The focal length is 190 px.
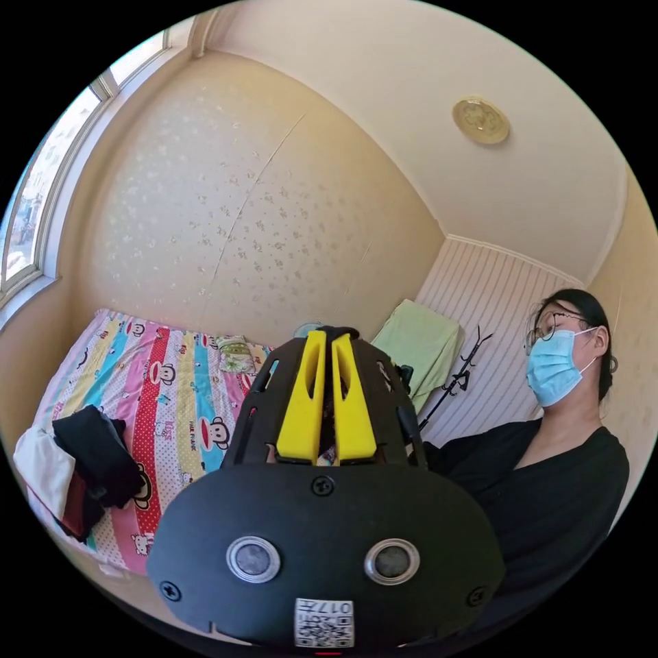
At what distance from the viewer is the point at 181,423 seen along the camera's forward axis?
62.6cm

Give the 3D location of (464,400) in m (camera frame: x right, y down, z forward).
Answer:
(1.418, 0.694, 1.720)

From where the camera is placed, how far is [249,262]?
125.6 cm

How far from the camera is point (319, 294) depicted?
168.6cm

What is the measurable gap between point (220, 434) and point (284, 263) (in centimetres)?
120.4

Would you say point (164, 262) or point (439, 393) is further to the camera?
point (439, 393)

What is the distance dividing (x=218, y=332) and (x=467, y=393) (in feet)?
7.994

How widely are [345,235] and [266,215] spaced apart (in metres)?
0.686

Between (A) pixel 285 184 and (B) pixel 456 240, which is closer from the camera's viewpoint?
(A) pixel 285 184

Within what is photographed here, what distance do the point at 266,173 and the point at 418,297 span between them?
218.8cm

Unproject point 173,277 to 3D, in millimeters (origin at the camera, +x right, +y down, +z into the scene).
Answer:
(-1065, -388, 1008)

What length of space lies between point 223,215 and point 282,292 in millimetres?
734

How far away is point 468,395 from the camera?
170.0cm

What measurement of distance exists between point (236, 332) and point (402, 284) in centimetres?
186.4

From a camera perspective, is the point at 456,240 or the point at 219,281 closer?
the point at 219,281

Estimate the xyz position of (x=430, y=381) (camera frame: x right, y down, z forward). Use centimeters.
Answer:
(102.3, 47.6, 183.5)

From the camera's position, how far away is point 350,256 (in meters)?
1.648

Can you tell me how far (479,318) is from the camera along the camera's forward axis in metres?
1.760

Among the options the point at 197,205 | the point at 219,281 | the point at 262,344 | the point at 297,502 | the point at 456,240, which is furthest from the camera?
the point at 456,240

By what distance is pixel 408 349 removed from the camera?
6.575 feet

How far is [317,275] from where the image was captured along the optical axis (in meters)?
1.583

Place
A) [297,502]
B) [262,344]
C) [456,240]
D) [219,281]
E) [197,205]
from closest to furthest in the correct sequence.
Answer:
[297,502], [197,205], [219,281], [262,344], [456,240]

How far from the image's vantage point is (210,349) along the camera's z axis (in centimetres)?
119.4
